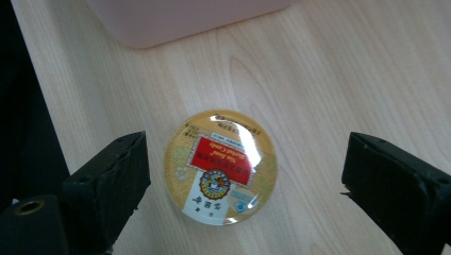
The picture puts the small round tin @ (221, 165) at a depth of 0.140 meters.
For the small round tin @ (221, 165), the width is 0.068 meters.
